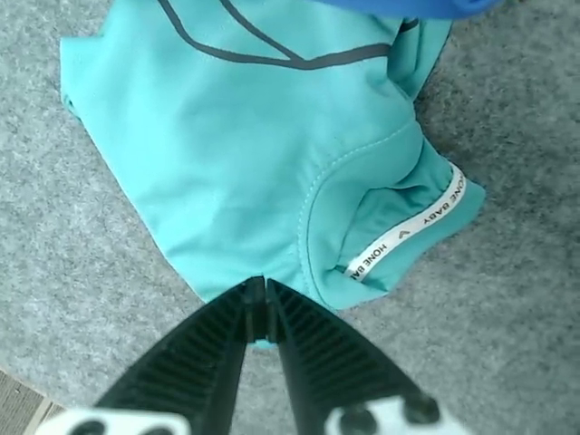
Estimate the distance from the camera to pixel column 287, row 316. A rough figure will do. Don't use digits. One hundred eleven millimetres
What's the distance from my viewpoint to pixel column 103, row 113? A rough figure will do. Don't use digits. One hundred sixty-one millimetres
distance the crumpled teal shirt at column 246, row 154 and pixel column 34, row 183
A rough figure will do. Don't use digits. One hundred twenty-three millimetres
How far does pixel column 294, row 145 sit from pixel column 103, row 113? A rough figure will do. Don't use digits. Seventy-six millimetres
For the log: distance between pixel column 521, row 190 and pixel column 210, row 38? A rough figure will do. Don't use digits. One hundred fifty-five millimetres
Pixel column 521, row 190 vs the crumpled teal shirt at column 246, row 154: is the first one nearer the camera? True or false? False
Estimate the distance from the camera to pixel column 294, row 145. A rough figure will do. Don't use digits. One hundred sixty-six millimetres
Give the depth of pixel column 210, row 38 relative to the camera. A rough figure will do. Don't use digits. One hundred forty-three millimetres
